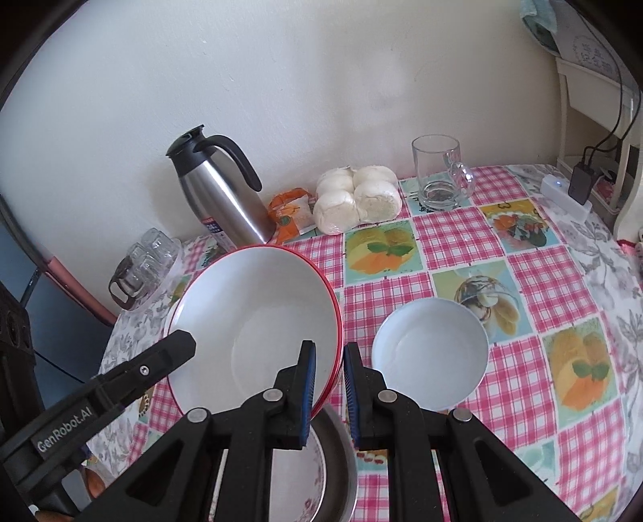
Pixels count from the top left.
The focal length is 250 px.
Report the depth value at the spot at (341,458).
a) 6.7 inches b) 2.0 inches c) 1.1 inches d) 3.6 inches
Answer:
a)
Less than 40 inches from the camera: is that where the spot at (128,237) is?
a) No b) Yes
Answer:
b)
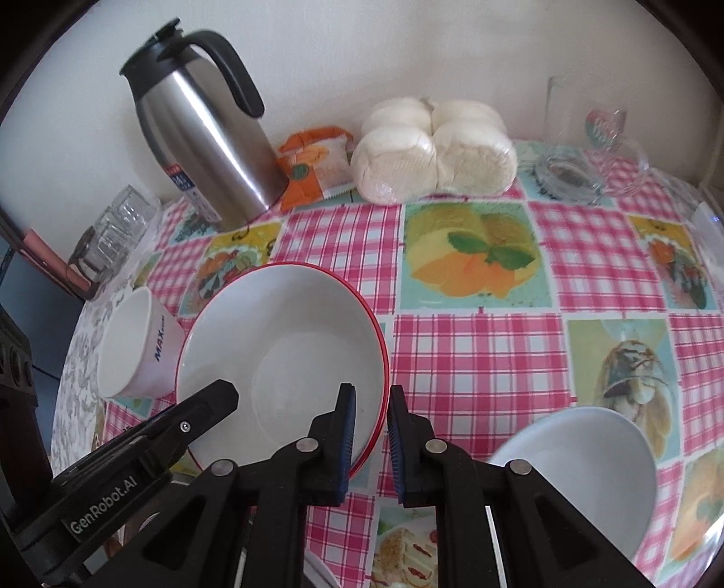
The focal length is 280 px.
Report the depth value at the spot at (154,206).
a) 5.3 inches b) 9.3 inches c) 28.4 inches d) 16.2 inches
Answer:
d)
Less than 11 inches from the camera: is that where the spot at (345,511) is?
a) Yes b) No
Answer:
a)
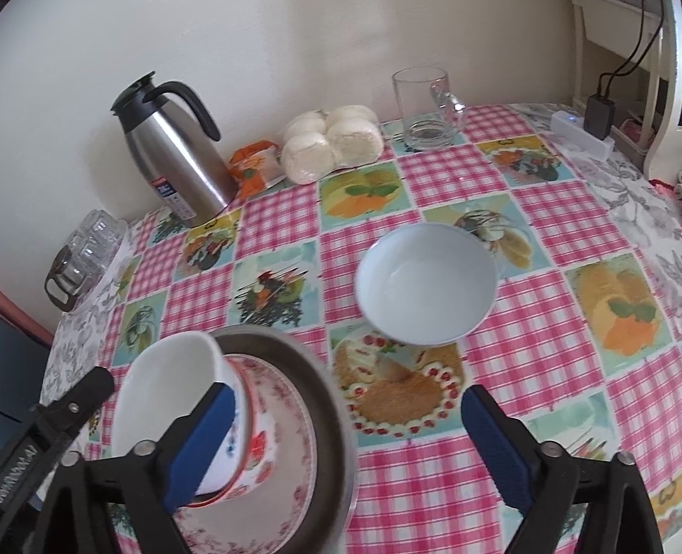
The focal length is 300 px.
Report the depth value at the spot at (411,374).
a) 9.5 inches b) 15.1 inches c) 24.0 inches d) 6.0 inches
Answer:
a)
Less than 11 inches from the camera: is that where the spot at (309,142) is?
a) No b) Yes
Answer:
a)
